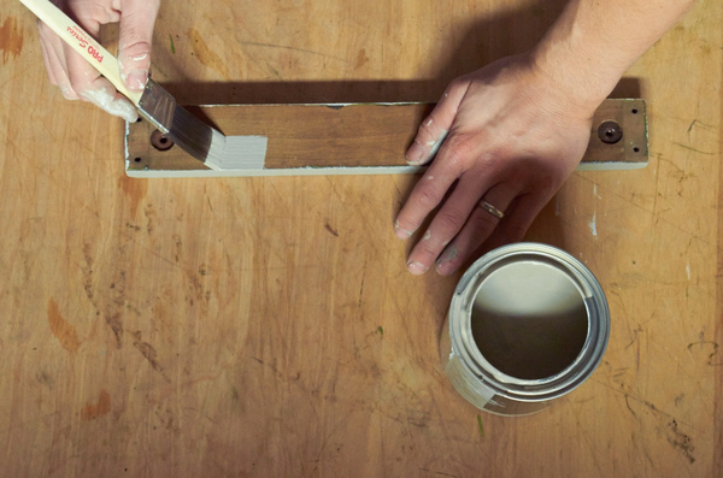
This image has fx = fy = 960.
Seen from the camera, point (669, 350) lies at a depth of 29.0 inches.
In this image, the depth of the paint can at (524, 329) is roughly 26.3 inches.
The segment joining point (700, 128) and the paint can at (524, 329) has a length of 9.7 inches.
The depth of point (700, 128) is 30.6 inches.
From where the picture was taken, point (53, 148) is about 30.4 inches away.
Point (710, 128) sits 30.6 inches from the camera.
